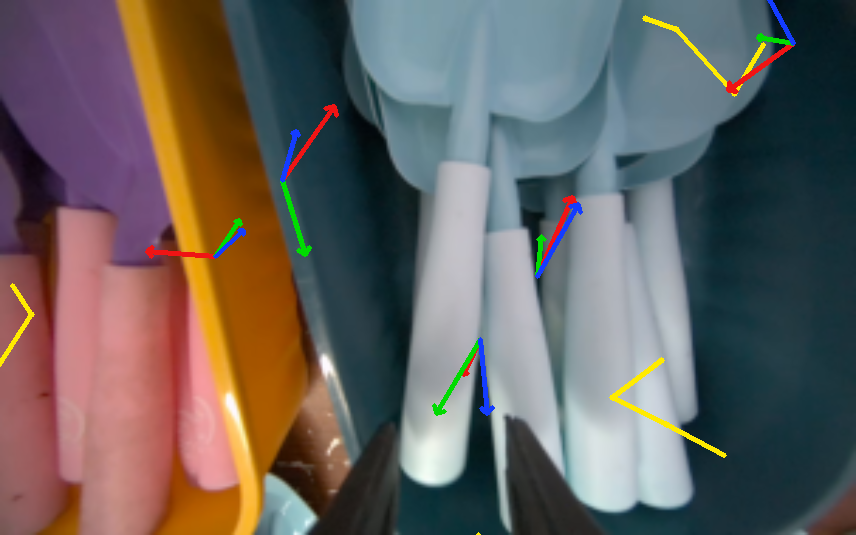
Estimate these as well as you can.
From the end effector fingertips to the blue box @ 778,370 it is 139 mm.
